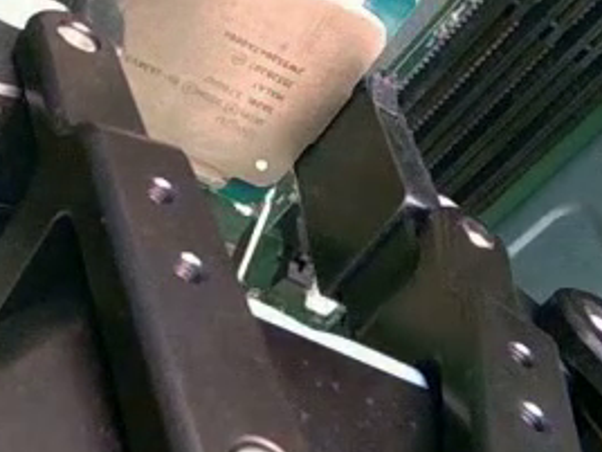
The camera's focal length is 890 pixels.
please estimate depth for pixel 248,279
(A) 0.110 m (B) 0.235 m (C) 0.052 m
B
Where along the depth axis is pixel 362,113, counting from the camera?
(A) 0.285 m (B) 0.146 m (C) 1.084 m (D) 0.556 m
B
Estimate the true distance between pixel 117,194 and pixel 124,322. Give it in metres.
0.014 m
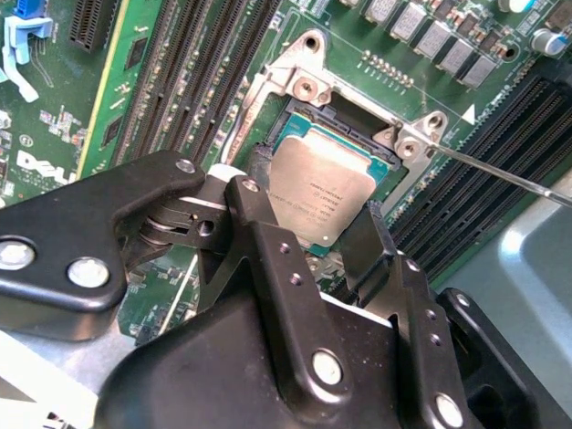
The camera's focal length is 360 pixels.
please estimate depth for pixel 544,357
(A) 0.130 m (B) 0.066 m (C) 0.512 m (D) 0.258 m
A
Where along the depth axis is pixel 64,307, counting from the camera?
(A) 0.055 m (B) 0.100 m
A
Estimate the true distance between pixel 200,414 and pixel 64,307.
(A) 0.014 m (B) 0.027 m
B
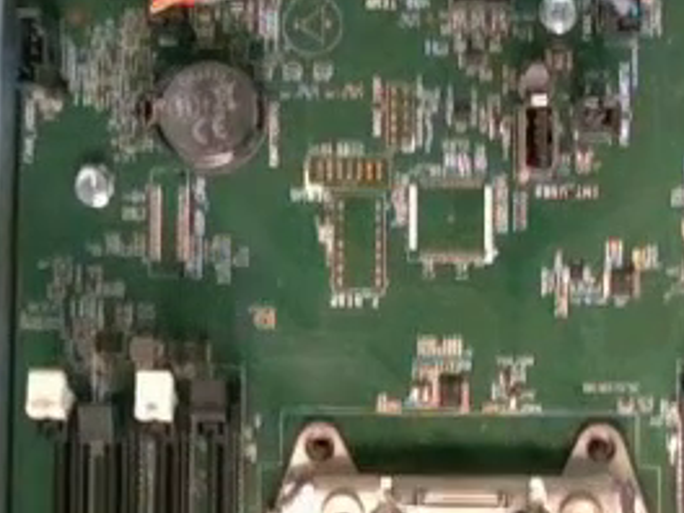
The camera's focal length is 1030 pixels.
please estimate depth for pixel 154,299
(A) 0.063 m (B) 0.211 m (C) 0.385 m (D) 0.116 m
B
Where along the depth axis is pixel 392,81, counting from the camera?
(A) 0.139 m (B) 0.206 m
B
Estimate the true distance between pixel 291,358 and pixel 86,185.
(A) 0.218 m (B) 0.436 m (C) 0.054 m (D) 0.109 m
C
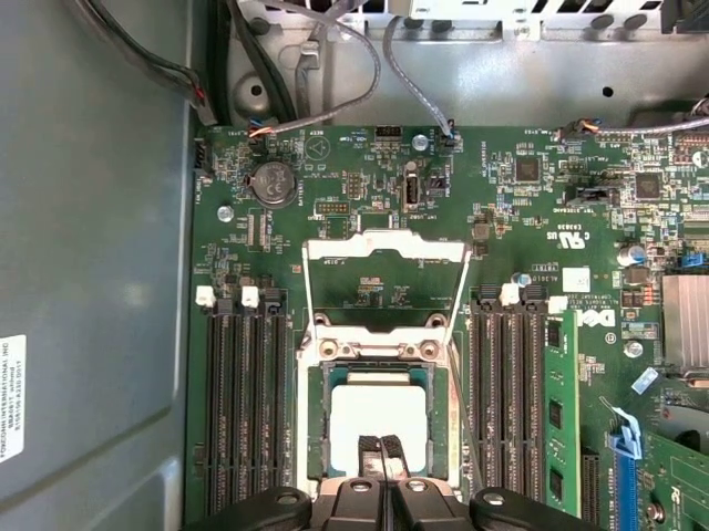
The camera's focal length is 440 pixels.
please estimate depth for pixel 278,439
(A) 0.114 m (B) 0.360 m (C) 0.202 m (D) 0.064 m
C
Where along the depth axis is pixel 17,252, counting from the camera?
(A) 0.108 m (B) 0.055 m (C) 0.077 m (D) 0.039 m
A
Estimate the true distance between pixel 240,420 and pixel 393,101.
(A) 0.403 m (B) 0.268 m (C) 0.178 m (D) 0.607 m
C
